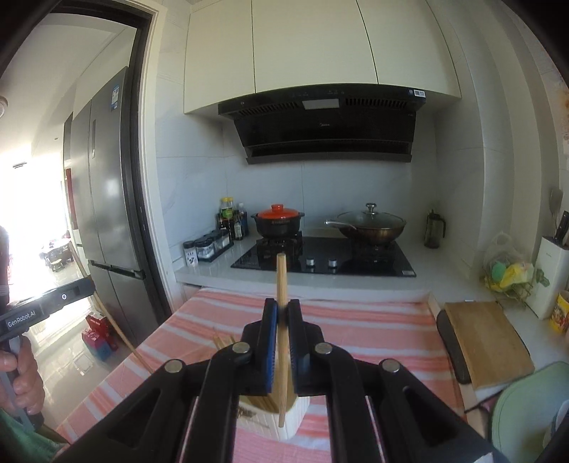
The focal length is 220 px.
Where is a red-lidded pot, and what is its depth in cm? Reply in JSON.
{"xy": [275, 222], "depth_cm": 95.1}
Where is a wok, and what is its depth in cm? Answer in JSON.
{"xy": [372, 227], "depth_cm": 78.1}
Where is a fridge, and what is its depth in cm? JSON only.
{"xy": [101, 163], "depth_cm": 78.4}
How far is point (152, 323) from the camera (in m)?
1.03
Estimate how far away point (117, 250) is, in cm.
92.8
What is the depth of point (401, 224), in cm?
79.9
